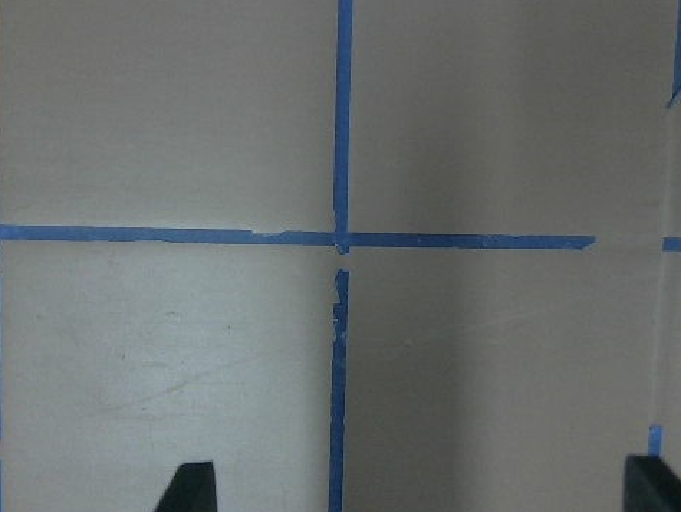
Guess how far the surface at 272,193 is from the lens. Answer in cm. No need to be exact. Leave out the unit.
47
Depth of the surface at 506,40 from the viewer? Answer in cm. No need to be exact. Leave out the unit.
47
Along the viewing direction, how far away is the surface at 494,419? Answer in cm. No need to be exact. Leave out the unit.
50
what depth is the surface at 549,225 at
Answer in cm. No need to be exact. Leave out the unit.
48
Along the viewing direction, how far away is the surface at 471,51? Answer in cm. No need to be exact. Leave out the unit.
47
